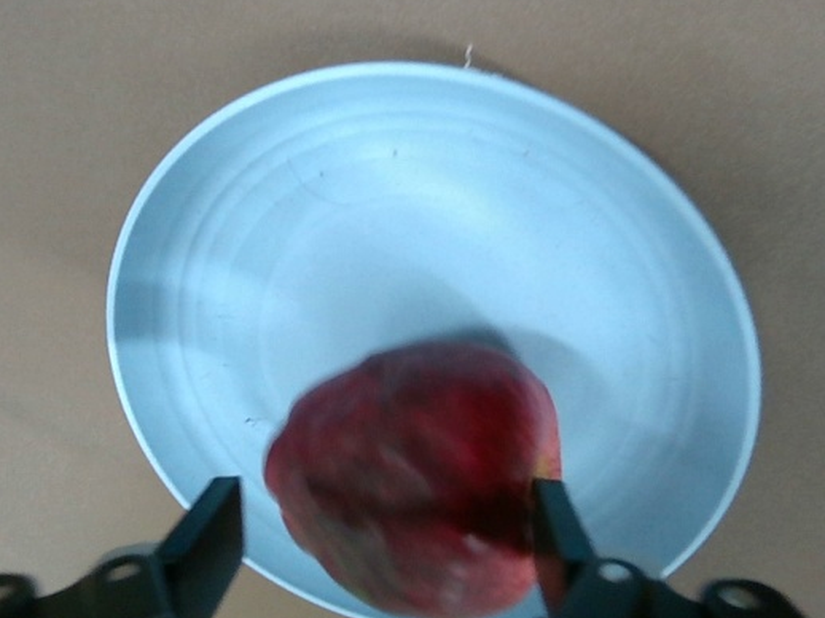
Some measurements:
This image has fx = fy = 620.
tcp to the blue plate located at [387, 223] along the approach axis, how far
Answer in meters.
0.035 m

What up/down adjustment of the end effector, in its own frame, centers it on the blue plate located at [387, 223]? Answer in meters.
0.081 m up

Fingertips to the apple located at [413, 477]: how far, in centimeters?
2.5 cm

